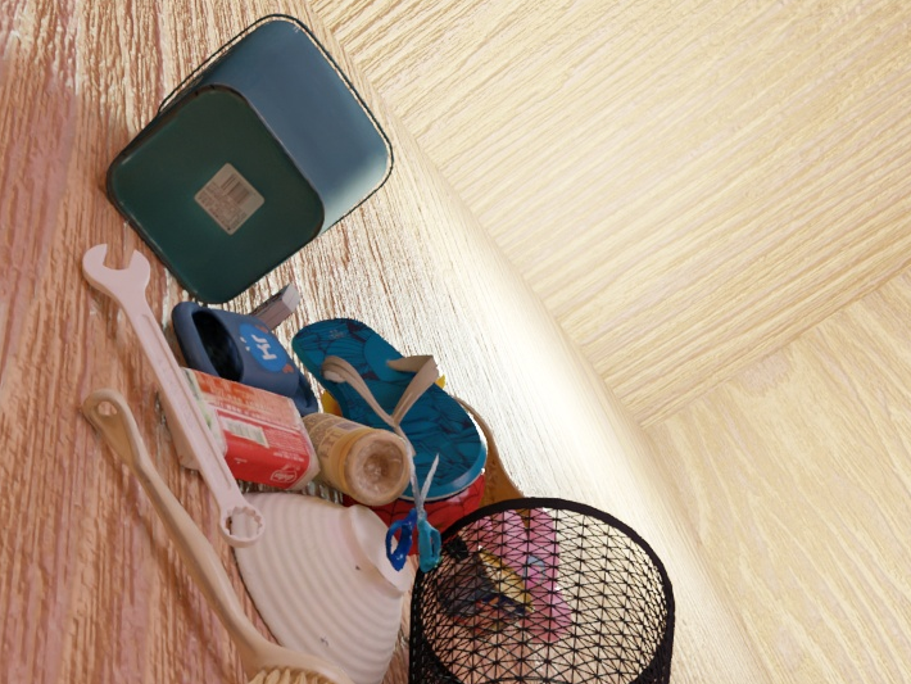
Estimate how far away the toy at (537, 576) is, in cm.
128.9
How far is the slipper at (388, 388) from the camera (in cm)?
103.1
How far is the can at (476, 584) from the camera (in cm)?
115.0
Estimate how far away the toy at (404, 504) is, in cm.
106.3
